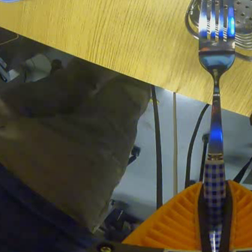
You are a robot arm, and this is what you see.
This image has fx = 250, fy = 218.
(1) How far is the shiny fork at pixel column 217, row 32 from me, looking through this camera? Reply in plain English.
Solution: The depth is 157 mm.
(2) How far is point column 247, row 89 from me, looking through this camera? Reply in plain English.
Solution: The depth is 288 mm.
(3) How far is point column 73, row 166 from me, looking through this camera? Reply in plain English.
Solution: The depth is 403 mm.
(4) How far is point column 244, row 241 from me, looking through this camera? Reply in plain English.
Solution: The depth is 81 mm.
(5) How far is point column 181, row 122 from me, looking through this camera? Reply in plain English.
Solution: The depth is 1252 mm.
(6) How far is point column 130, row 18 from me, looking through this camera? Reply in plain English.
Solution: The depth is 276 mm.
(7) depth from camera for point column 244, row 97
Reply in plain English.
Solution: Somewhere near 298 mm.
